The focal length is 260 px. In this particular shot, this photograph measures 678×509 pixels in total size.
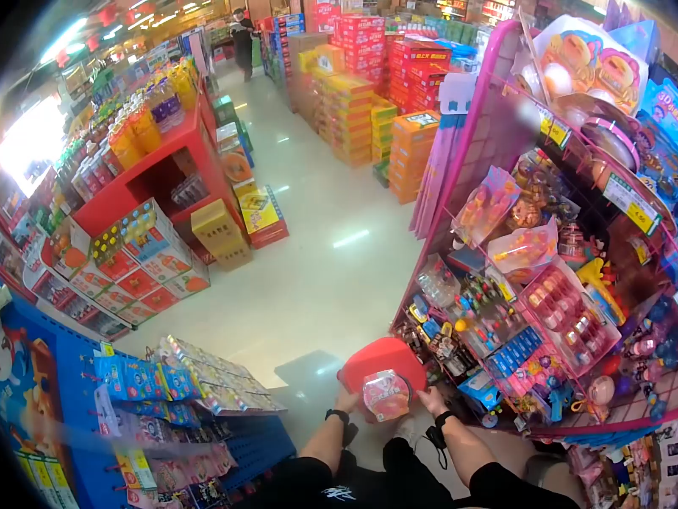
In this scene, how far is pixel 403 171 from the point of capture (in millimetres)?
1570

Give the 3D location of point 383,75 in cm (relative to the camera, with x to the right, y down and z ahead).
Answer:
(34.5, -153.0, 181.8)

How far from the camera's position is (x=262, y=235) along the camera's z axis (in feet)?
5.530

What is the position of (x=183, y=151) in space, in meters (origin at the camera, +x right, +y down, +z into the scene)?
(-0.871, -0.567, 1.178)

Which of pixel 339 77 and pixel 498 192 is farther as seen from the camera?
pixel 339 77

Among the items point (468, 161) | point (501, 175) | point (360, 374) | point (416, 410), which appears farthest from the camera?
point (416, 410)

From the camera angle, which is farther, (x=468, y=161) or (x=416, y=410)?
(x=416, y=410)

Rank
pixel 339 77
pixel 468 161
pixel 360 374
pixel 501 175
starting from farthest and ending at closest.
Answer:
1. pixel 339 77
2. pixel 360 374
3. pixel 468 161
4. pixel 501 175

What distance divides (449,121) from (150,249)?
1.476 m

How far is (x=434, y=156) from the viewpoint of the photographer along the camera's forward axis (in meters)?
0.450

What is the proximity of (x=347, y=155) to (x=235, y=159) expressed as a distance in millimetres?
914

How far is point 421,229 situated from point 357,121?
1.439 meters

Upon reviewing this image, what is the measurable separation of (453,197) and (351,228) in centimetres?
175.0

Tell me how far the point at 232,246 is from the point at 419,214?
4.232ft

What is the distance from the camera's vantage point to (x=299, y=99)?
2.367 metres

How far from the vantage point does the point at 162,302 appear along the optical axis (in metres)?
1.557

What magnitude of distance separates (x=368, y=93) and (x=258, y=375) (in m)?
2.308

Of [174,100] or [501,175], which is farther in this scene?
[174,100]

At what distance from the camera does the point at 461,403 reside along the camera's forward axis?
100.9 cm

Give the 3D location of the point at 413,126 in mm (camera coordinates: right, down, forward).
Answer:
(430, -776, 1389)

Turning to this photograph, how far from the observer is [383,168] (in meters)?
1.866

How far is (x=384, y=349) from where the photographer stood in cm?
88.8

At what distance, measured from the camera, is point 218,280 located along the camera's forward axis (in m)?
1.742
